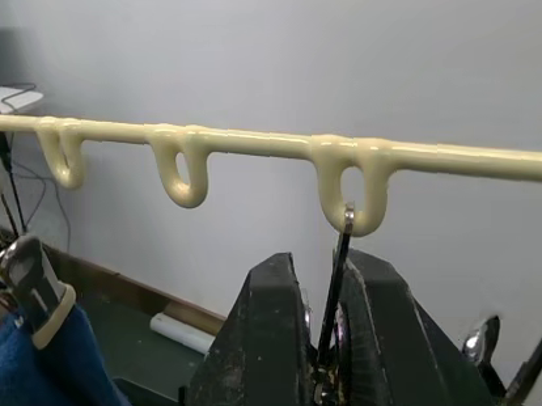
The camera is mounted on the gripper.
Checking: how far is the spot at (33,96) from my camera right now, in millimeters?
Maybe 971 mm.

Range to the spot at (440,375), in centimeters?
I'd estimate 6.5 cm.

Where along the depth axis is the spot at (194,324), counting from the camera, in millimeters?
The spot at (194,324) sits about 1123 mm away.

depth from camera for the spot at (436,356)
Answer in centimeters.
Around 6.8 cm.

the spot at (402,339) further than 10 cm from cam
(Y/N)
N

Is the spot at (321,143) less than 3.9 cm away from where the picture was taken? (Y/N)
N

